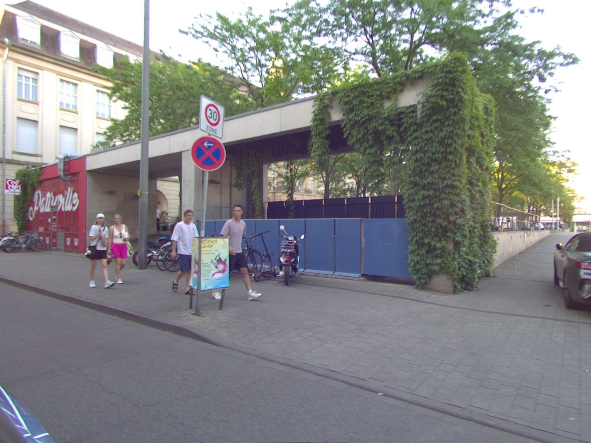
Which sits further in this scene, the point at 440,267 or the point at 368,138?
the point at 368,138

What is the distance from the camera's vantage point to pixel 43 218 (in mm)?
23115

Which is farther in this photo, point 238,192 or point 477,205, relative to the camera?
point 238,192

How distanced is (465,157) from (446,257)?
2.21 meters

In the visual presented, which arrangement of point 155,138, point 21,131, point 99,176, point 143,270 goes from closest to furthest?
point 143,270 < point 155,138 < point 99,176 < point 21,131

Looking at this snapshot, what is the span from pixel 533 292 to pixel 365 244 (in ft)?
12.4

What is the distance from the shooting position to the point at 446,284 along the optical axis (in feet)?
26.2

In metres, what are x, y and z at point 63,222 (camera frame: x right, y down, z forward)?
(-13.14, 0.03, 21.18)

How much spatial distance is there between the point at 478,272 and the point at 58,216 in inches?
888

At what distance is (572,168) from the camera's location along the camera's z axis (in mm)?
36457

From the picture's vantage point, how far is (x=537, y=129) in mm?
13930

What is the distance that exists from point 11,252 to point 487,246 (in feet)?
79.7

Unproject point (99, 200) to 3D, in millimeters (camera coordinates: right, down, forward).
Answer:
(-10442, -1079, 19925)

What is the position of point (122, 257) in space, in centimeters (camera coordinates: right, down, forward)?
(-459, 93, 990)

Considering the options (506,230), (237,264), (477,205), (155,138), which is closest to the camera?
(237,264)

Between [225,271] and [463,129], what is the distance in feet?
18.7

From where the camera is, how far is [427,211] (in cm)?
813

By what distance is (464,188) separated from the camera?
308 inches

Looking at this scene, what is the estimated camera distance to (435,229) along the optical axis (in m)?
8.04

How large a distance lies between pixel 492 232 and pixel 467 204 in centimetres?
266

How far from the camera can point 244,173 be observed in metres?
13.9

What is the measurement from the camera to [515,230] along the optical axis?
1605 centimetres

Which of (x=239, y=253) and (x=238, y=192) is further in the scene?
(x=238, y=192)
